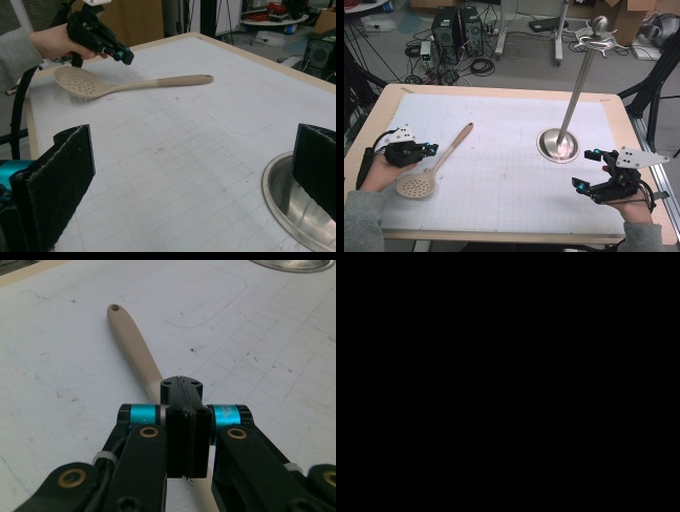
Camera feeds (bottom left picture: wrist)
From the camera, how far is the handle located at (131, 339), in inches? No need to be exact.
Approx. 8 inches
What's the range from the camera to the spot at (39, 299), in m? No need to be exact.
Approx. 0.26 meters
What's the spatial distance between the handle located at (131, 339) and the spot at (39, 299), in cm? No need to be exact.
Approx. 14 centimeters
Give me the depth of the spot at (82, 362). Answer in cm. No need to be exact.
Approx. 20 centimeters
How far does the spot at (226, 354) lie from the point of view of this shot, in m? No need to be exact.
Approx. 0.22 meters
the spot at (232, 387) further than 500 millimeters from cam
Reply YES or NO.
NO
